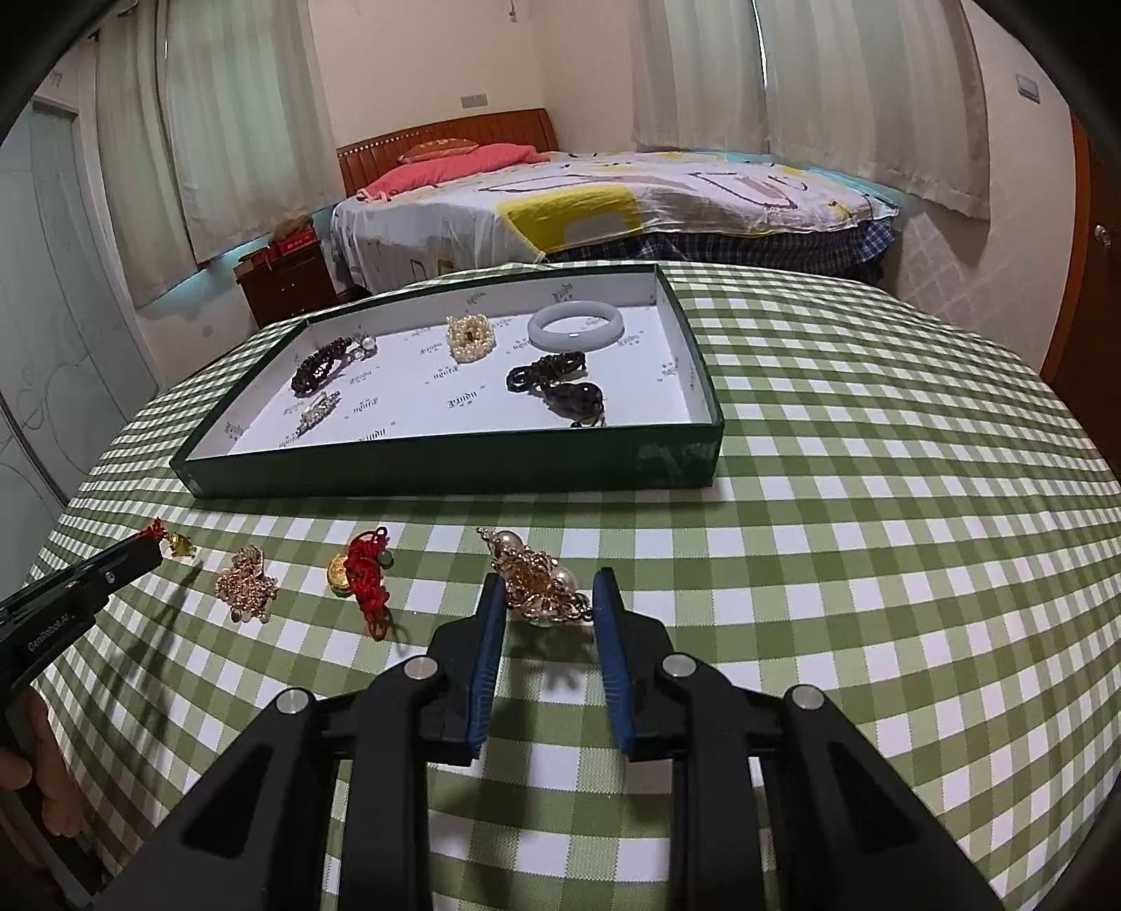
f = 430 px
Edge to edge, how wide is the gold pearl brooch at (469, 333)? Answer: 3.4 centimetres.
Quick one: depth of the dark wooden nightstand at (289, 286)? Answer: 168.7 centimetres.
